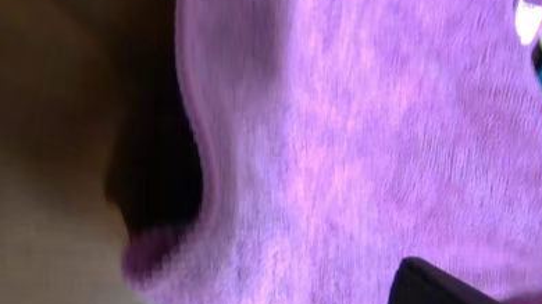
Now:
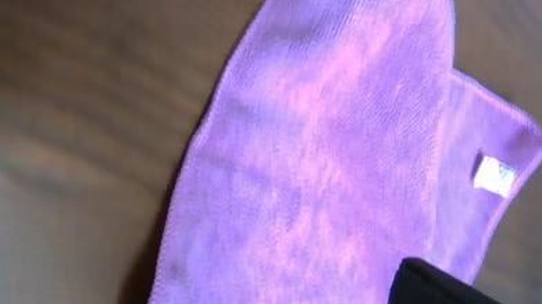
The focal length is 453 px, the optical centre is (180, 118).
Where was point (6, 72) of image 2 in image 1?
out of view
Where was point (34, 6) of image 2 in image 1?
out of view
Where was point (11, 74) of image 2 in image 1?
out of view
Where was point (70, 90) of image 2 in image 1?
out of view
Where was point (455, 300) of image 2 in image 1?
on the gripper
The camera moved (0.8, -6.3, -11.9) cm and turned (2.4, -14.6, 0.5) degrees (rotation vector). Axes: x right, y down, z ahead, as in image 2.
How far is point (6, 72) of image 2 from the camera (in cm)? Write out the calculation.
In image 1: out of view, so can't triangulate
Estimated depth ≈ 17.8 cm
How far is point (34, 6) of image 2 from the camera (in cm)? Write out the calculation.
In image 1: out of view, so can't triangulate
Estimated depth ≈ 17.8 cm
